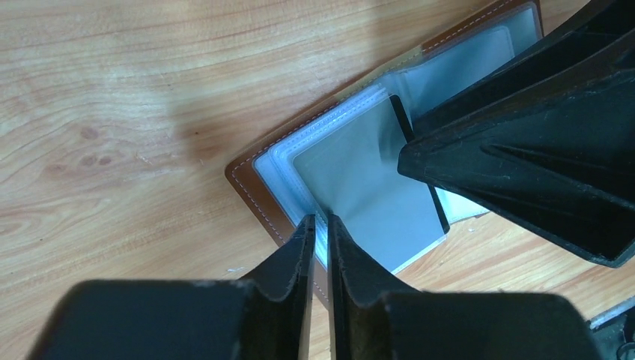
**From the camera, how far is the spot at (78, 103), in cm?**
11.4 cm

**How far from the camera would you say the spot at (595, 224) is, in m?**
0.110 m

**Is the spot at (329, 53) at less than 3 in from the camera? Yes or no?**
No

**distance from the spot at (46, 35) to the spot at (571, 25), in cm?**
18.0 cm

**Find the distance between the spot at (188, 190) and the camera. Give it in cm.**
13.8 cm

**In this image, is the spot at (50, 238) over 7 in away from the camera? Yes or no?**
No

